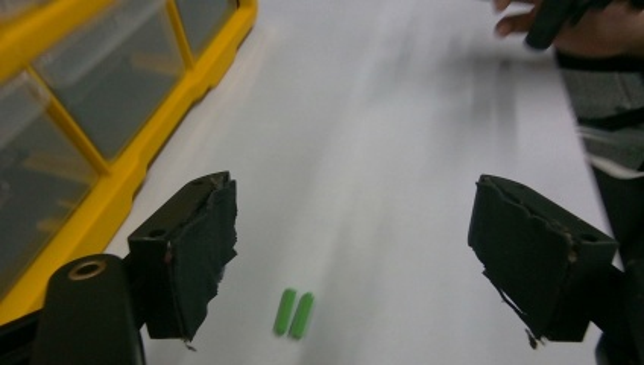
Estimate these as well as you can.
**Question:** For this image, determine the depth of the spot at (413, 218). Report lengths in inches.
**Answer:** around 9 in

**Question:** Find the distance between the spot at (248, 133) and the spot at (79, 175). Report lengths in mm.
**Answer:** around 123 mm

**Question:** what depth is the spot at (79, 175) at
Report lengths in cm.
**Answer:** around 20 cm

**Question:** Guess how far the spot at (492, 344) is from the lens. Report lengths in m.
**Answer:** around 0.18 m

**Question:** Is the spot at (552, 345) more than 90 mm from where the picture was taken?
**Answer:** yep

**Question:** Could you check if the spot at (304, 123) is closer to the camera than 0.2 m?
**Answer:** nope

